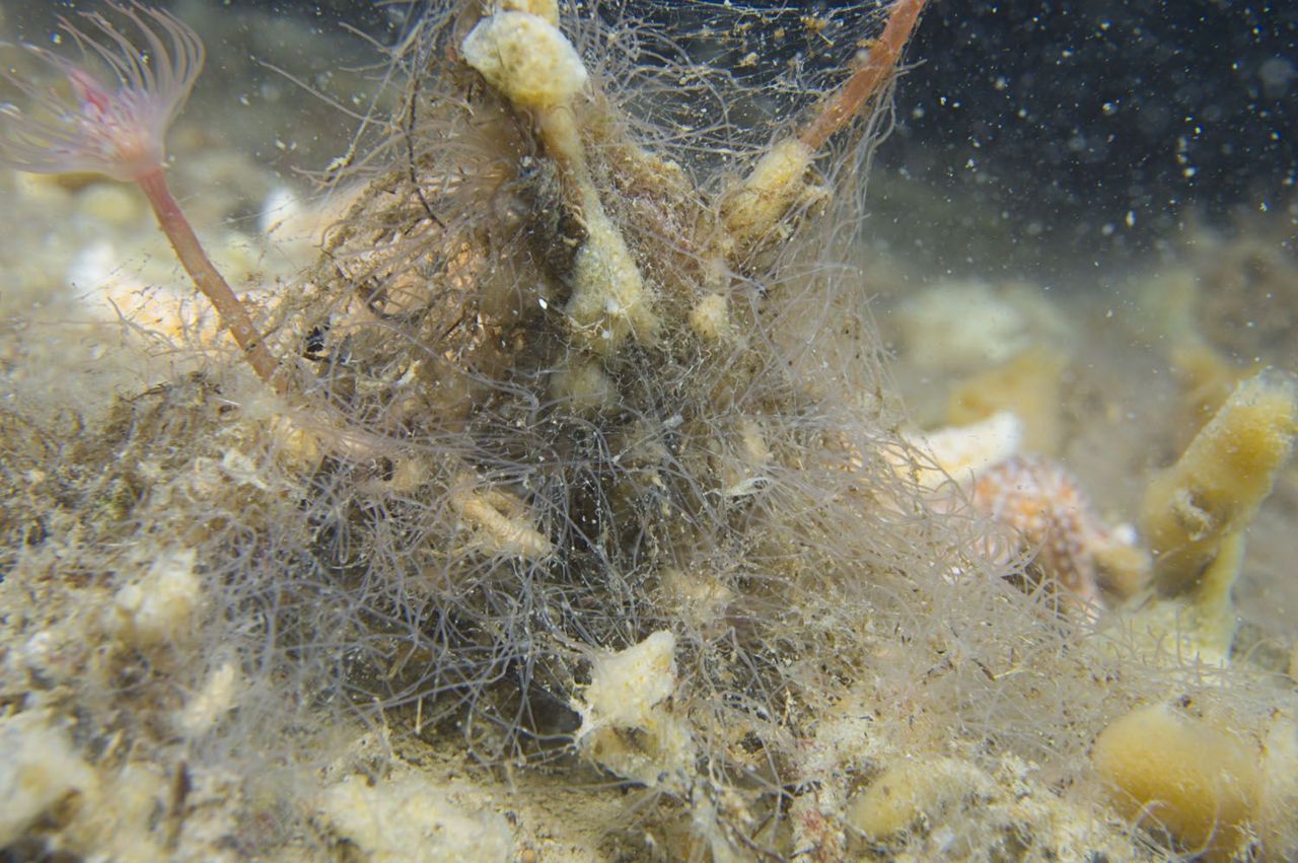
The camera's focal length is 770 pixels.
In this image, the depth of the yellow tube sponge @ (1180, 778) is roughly 10.8 centimeters.
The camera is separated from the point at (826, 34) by 13.1 centimeters.
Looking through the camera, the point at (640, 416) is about 11.4 centimeters away.
